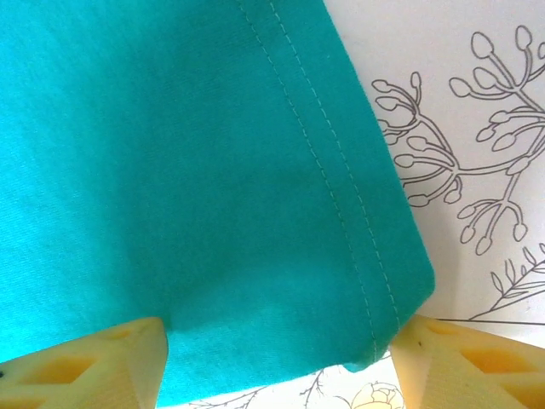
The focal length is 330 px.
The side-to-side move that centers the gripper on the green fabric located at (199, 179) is 21 mm left.
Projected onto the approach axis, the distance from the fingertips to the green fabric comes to 11 mm.
